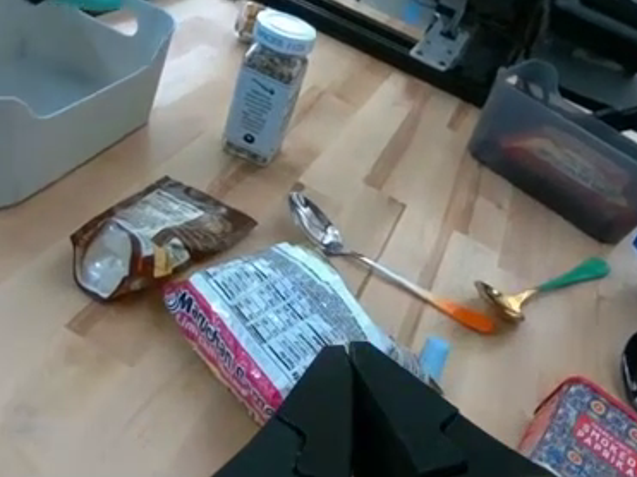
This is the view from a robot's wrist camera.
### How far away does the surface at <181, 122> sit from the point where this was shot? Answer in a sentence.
The surface at <181, 122> has a depth from the camera of 46.2 centimetres.

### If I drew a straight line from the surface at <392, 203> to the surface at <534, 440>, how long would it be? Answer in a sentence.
The vector from the surface at <392, 203> to the surface at <534, 440> has a length of 23.7 centimetres.

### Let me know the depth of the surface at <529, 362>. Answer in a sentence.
The range from the camera to the surface at <529, 362> is 38.3 centimetres.

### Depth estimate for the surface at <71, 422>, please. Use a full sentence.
The distance from the camera to the surface at <71, 422> comes out to 24.8 centimetres.

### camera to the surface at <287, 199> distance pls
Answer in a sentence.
From where the picture was taken, the surface at <287, 199> is about 40.4 centimetres away.

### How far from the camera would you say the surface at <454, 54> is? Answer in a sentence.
Seen from the camera, the surface at <454, 54> lies at a depth of 71.5 centimetres.

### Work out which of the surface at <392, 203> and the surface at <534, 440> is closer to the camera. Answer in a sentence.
Of the surface at <392, 203> and the surface at <534, 440>, the camera is closer to the surface at <534, 440>.

